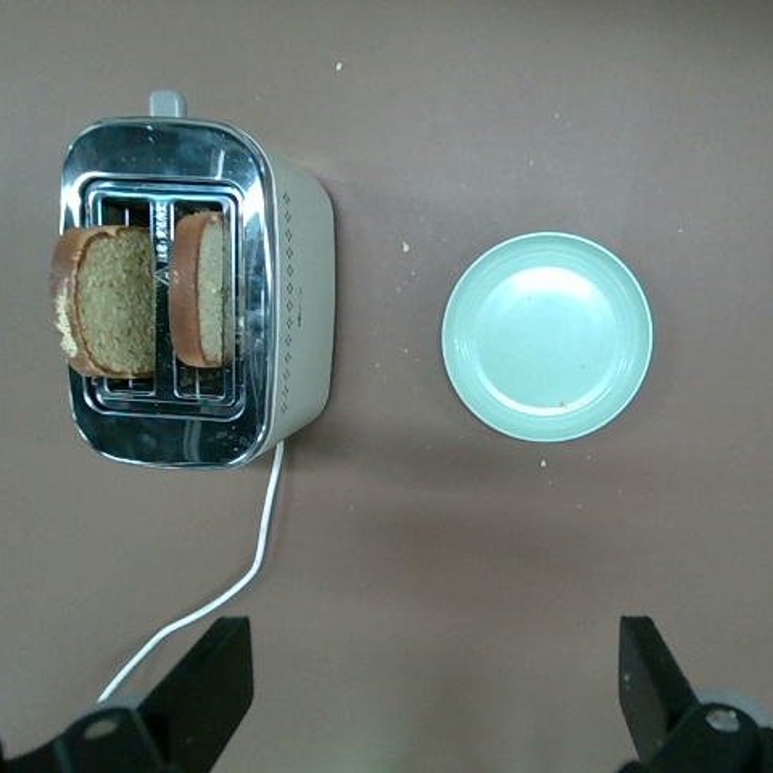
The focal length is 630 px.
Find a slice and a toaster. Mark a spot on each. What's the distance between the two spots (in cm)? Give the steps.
Slice: at (102, 277), depth ≈ 41.4 cm
Toaster: at (152, 169), depth ≈ 42.3 cm
Offset in the image plane ≈ 8.1 cm
Depth offset = 42.3 - 41.4 = 0.9 cm
Distance = sqrt(offset in the image plane^2 + depth offset^2) = sqrt(8.1^2 + 0.9^2) = 8.1 cm
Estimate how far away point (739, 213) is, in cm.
58.9
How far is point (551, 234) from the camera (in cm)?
57.4
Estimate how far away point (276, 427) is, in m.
0.475
